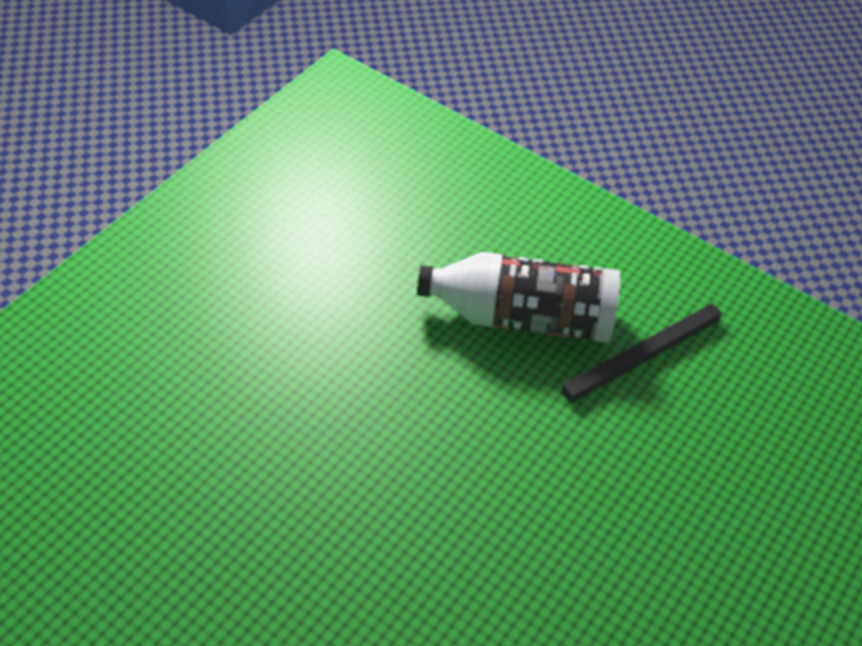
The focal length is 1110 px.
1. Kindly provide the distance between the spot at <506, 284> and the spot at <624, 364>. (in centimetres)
about 13.2 cm
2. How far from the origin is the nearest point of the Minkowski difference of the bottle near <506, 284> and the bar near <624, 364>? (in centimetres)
about 1.4 cm
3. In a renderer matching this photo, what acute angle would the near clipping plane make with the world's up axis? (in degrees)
about 52°
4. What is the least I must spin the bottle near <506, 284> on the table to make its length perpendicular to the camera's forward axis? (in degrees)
about 8°
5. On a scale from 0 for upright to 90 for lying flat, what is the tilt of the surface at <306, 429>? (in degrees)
about 90°
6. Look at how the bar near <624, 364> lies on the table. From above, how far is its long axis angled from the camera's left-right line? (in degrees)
about 33°
